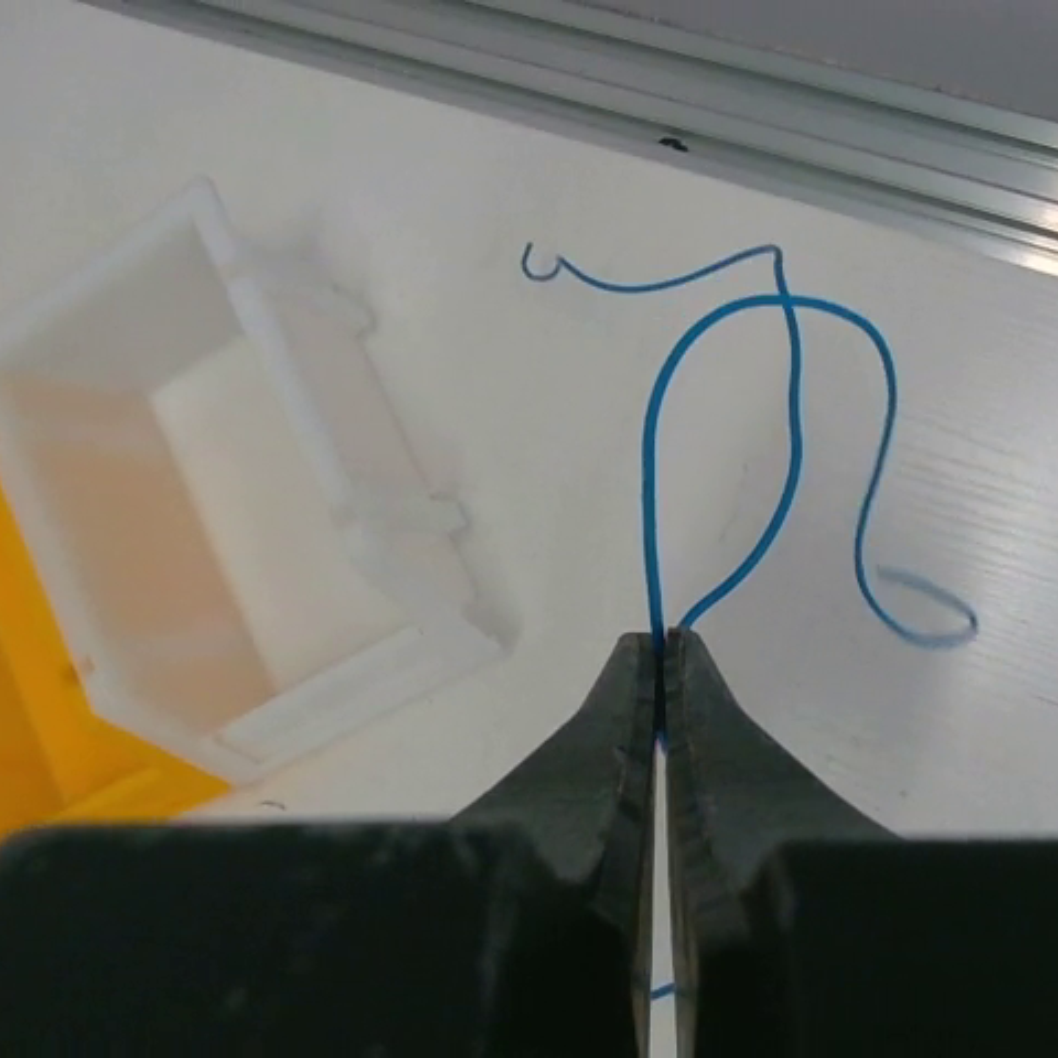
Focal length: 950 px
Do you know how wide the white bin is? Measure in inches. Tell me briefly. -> From the image, the width of the white bin is estimated at 5.2 in.
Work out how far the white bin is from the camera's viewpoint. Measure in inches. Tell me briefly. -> From where the picture was taken, the white bin is about 15.6 in away.
